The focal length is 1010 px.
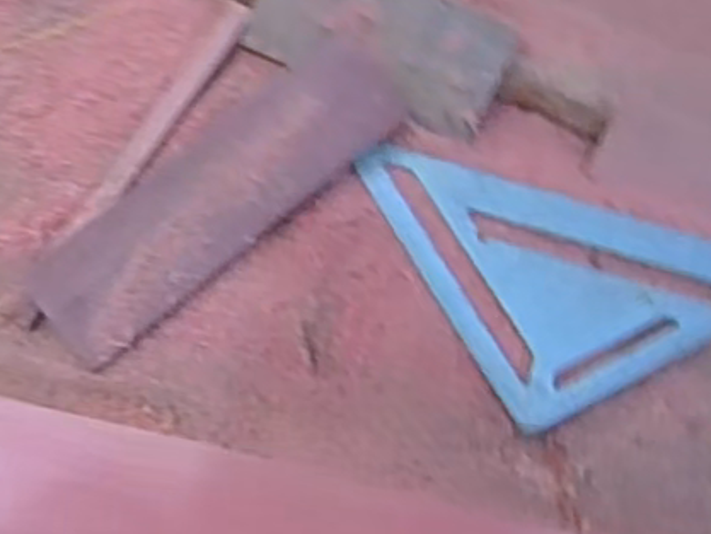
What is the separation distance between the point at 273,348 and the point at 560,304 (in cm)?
23.5

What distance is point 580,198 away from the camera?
0.906 m

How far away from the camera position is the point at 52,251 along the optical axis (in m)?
0.779

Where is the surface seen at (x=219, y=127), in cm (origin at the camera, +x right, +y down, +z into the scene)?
(-11.3, -11.5, 82.3)

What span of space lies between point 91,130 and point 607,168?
447 mm

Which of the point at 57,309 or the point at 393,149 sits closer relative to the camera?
the point at 57,309

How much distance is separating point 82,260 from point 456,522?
1.126ft

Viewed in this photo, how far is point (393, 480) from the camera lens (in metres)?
0.774

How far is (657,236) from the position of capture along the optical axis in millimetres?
866

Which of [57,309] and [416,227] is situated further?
[416,227]

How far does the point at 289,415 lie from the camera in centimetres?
78.3

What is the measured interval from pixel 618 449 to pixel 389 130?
0.315m

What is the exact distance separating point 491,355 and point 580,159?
203mm

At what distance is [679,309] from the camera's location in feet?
2.788

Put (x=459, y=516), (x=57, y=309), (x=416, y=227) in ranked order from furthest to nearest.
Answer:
1. (x=416, y=227)
2. (x=57, y=309)
3. (x=459, y=516)

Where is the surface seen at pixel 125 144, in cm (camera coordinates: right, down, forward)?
(-19.6, -10.5, 84.1)

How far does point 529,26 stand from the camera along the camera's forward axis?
2.973 ft

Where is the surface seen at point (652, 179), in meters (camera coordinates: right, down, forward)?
(0.255, -0.076, 0.922)

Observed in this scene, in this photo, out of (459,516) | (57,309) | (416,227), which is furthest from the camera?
(416,227)

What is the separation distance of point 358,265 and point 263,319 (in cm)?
9.3

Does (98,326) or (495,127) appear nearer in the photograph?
(98,326)

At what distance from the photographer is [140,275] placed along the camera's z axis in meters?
0.773

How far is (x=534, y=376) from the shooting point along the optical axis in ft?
2.696
